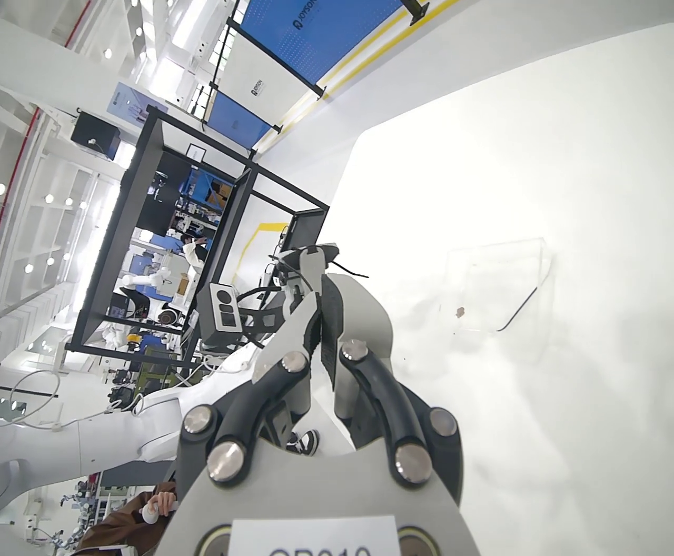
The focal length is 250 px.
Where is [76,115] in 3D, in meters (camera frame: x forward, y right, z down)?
(2.680, -2.975, -1.904)

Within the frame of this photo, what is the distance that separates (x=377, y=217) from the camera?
490 millimetres

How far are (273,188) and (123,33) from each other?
11.886 ft

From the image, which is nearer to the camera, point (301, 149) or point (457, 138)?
point (457, 138)

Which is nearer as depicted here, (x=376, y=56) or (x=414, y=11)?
(x=414, y=11)

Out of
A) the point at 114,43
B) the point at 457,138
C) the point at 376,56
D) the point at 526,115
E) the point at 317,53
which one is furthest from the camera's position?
the point at 114,43

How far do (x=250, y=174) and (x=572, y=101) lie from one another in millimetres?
885

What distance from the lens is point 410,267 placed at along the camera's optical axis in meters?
0.387

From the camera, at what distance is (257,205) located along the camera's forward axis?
338.7 cm

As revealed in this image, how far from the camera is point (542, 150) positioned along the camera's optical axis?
274 mm

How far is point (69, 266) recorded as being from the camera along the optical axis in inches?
151.28

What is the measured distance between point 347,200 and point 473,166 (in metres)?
0.305

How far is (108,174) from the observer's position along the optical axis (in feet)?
11.429

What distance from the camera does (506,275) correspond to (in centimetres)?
27.2

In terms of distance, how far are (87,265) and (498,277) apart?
5521 mm

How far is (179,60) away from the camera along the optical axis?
388.3 cm

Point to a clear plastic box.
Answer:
[496, 249]

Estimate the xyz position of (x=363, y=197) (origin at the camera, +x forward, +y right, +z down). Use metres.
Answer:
(0.549, 0.073, -0.168)
